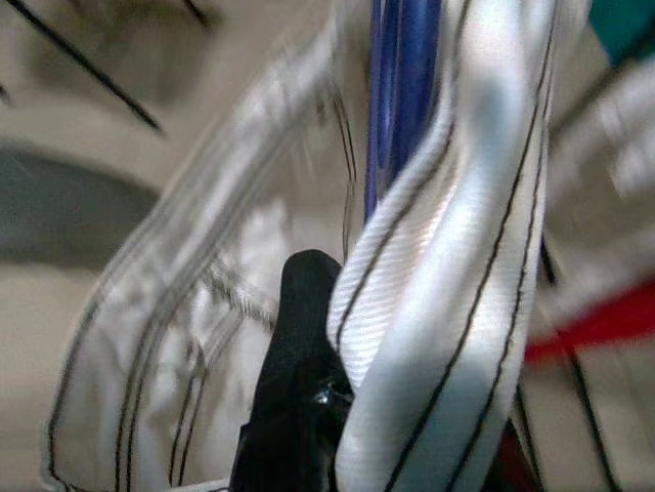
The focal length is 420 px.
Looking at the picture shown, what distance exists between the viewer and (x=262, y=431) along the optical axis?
65 mm

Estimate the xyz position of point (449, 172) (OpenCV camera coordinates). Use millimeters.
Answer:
(19, -10, 63)

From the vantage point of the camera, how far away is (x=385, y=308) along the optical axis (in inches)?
2.41

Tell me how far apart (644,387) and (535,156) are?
1032mm

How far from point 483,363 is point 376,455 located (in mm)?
21

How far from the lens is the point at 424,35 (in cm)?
7.6

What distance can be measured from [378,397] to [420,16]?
0.067 m

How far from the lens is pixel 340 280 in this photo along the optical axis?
6.4cm

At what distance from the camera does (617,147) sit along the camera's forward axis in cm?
45.9

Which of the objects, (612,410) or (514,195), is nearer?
(514,195)

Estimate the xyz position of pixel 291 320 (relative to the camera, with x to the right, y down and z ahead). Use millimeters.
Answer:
(-6, 13, 69)

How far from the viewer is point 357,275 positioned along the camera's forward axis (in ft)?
0.204

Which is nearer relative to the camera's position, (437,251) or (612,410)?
(437,251)

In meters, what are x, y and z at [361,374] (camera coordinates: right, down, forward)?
(0.005, 0.020, 0.062)

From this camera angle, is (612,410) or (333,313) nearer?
(333,313)

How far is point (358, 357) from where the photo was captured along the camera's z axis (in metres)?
0.062

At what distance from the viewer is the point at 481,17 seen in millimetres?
71

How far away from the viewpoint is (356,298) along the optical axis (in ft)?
0.203

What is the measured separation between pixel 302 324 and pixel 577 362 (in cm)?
96.2
